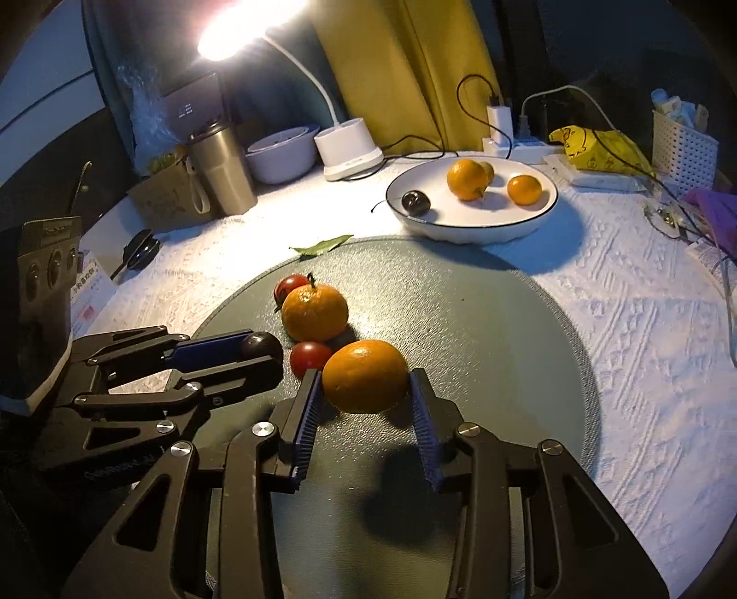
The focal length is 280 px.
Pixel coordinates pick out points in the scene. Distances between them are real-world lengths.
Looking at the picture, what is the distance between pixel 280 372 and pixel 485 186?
25.3 centimetres

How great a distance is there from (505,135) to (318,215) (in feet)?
0.96

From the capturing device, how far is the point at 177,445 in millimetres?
64

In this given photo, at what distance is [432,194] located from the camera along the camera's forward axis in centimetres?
30.0

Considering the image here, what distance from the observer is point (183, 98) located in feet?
1.32

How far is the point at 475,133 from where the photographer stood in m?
0.38

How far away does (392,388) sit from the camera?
4.28 inches

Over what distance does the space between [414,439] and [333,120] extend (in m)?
0.48

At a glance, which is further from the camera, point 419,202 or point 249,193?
point 249,193

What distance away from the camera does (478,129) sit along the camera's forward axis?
370 mm

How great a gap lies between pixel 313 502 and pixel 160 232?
64.2cm

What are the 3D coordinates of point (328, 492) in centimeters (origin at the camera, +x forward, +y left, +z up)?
(12.1, 1.9, -9.7)

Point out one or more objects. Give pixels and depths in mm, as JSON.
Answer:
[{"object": "small orange", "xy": [365, 376], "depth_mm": 108}]

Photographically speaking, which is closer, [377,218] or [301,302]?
[301,302]

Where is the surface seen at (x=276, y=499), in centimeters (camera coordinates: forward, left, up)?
(12.2, 4.8, -10.6)

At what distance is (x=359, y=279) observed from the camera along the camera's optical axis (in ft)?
0.77

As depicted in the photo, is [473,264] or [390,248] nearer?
[473,264]

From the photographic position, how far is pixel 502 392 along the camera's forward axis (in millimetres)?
136
